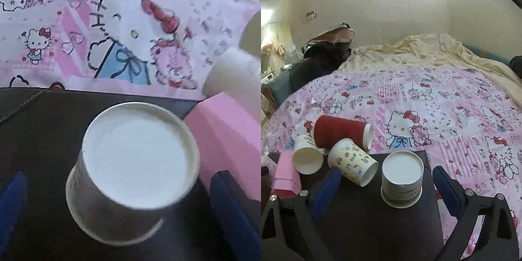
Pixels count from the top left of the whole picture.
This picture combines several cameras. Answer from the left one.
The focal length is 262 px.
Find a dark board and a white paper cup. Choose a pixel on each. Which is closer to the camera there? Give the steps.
Dark board: pixel (39, 127), depth ≈ 19.0 cm
White paper cup: pixel (135, 174), depth ≈ 10.6 cm
Compare the depths: 10.6 < 19.0
Answer: white paper cup
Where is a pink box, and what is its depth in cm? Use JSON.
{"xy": [256, 162], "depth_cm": 13.4}
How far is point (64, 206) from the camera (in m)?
0.160
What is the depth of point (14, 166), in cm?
17.1
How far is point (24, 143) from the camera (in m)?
0.181
